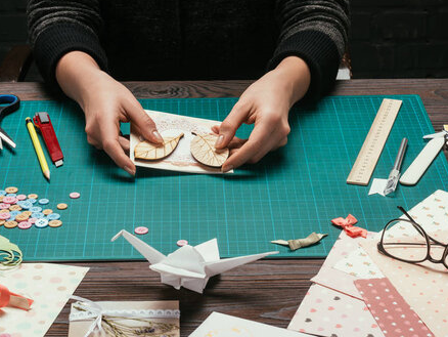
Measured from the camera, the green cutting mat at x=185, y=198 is 1121 mm away.
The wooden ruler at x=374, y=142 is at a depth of 1226 mm.
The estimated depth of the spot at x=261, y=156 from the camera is 1184 mm.
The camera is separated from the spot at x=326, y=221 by 1082 mm.
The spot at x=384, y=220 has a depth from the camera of 1082 mm.
